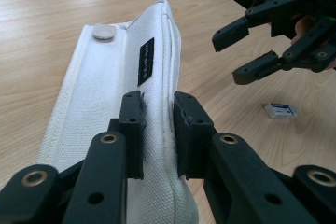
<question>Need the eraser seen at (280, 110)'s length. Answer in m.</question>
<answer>About 0.043 m, I think.</answer>
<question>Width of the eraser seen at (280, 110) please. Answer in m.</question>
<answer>Somewhere near 0.021 m.</answer>
